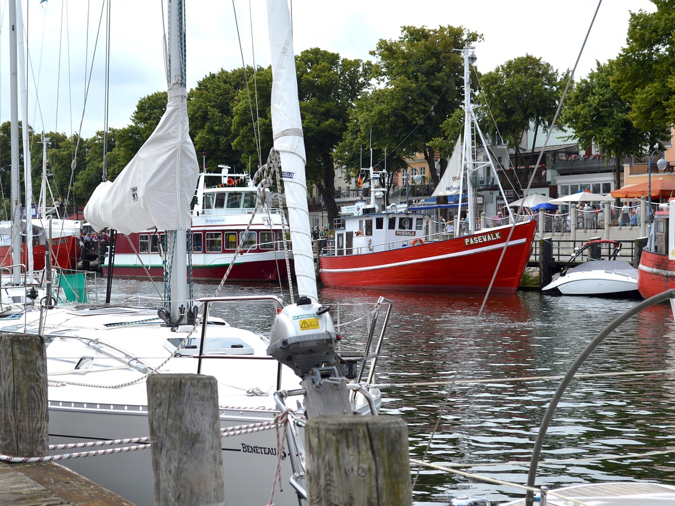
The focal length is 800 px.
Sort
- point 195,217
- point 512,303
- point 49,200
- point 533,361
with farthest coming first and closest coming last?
1. point 49,200
2. point 195,217
3. point 512,303
4. point 533,361

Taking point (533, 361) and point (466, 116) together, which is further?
point (466, 116)

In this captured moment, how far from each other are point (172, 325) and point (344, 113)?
4496 centimetres

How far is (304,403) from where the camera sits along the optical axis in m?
4.97

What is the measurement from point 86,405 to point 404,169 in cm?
4714

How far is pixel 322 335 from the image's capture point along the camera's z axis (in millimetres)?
4917

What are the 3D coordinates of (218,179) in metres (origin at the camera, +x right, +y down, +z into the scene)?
(-8.30, -5.10, 55.76)

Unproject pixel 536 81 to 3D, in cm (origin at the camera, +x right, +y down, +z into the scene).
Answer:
(1146, -992, 4647)

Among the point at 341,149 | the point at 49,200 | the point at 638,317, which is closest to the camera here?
the point at 638,317

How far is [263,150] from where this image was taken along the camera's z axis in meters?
51.9

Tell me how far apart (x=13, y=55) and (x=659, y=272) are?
18740 millimetres

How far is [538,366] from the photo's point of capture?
1390cm

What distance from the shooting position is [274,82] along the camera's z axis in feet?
21.2

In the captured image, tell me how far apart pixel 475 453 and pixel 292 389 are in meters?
2.97

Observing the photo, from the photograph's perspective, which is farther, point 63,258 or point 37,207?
point 63,258

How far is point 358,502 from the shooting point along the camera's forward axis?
2.86 m

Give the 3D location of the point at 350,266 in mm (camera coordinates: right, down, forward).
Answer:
(571, 573, 35110)

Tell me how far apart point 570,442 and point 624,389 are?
3.22 metres

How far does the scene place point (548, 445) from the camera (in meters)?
9.04

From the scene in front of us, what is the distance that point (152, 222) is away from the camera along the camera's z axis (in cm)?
903

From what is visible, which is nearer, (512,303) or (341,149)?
(512,303)

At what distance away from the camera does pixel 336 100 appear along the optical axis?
174 ft

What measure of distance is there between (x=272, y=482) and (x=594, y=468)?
3968 millimetres
